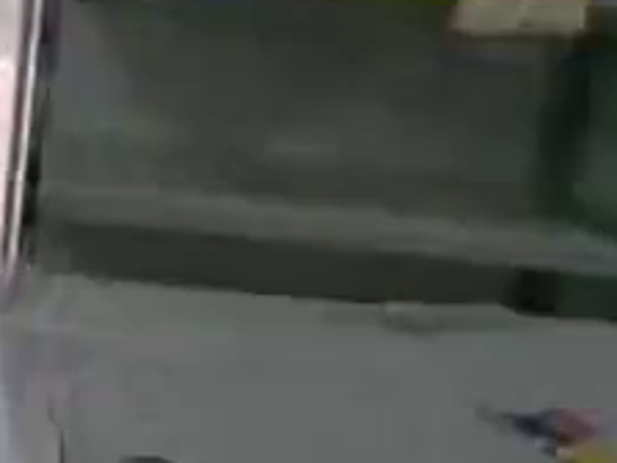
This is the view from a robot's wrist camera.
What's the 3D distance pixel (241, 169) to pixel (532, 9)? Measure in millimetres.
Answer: Approx. 454 millimetres
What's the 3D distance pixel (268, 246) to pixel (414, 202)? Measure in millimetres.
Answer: Approx. 285 millimetres
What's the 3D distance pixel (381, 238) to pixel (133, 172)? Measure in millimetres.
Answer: Approx. 347 millimetres
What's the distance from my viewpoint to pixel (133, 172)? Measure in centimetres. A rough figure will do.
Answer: Approx. 124 centimetres
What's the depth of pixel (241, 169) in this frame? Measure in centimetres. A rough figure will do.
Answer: Approx. 139 centimetres
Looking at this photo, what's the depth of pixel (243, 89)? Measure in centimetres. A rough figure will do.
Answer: Approx. 152 centimetres
